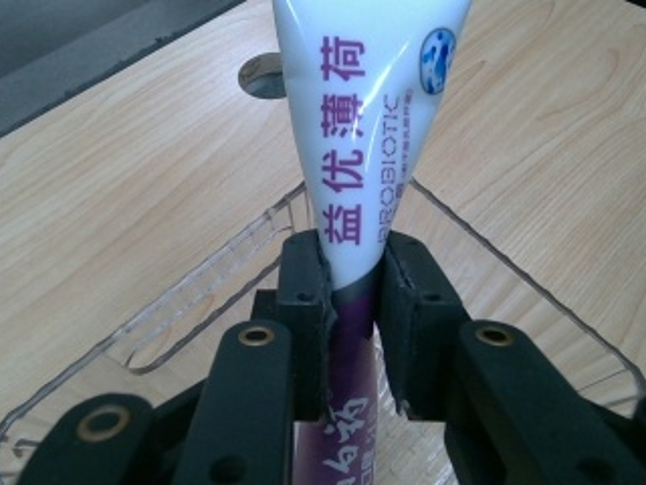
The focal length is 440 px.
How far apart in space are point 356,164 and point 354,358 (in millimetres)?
40

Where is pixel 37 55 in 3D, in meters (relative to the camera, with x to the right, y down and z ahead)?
(-0.836, -0.546, 1.237)

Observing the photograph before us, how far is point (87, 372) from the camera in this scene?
200 millimetres

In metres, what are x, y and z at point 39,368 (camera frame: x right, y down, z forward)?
(-0.135, 0.060, 0.201)

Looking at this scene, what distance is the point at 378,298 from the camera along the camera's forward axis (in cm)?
9.6

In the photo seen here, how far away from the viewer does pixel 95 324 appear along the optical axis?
0.697 feet

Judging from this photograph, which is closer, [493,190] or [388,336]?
[388,336]

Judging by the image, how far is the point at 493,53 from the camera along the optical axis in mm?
315

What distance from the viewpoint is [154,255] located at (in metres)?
0.232

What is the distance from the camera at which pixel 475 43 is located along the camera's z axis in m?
0.322

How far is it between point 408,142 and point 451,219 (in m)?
0.169

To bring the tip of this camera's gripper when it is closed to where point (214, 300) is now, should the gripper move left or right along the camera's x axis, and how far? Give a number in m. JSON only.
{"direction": "left", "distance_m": 0.060}

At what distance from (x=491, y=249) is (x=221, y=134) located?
175 millimetres

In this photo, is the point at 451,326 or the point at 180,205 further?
the point at 180,205

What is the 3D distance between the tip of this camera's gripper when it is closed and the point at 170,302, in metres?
0.135

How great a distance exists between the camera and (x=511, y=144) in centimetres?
27.1

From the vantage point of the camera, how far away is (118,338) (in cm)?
20.9

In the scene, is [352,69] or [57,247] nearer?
[352,69]

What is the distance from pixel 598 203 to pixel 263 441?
10.17 inches

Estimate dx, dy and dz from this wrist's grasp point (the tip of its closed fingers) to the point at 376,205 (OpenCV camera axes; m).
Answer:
(0.006, -0.015, -0.027)

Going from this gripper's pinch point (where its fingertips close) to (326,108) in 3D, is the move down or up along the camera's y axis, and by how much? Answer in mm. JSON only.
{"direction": "up", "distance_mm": 32}

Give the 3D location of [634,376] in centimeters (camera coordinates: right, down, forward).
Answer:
(13.9, 6.0, 20.0)

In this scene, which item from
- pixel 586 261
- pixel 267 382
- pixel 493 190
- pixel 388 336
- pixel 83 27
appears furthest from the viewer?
pixel 83 27

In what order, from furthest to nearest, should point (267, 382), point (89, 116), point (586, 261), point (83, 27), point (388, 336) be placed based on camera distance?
point (83, 27)
point (89, 116)
point (586, 261)
point (388, 336)
point (267, 382)

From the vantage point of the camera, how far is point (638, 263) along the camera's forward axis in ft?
0.753

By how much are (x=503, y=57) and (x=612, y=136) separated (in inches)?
3.60

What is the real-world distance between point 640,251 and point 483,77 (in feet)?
0.482
